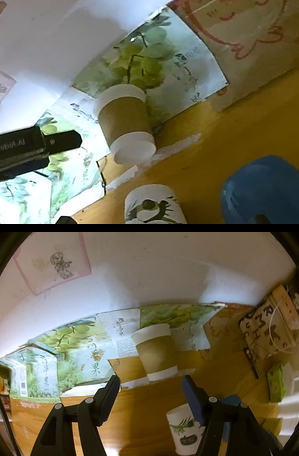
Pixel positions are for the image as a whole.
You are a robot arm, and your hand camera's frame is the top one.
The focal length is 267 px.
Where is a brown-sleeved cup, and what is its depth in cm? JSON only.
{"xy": [126, 122], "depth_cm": 29.8}
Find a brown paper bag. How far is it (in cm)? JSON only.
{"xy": [245, 16], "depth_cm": 28.3}
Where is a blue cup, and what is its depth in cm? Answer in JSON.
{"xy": [282, 218], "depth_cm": 15.2}
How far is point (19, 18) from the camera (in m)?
0.236
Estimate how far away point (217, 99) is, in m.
0.298
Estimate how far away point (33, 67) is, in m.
0.292
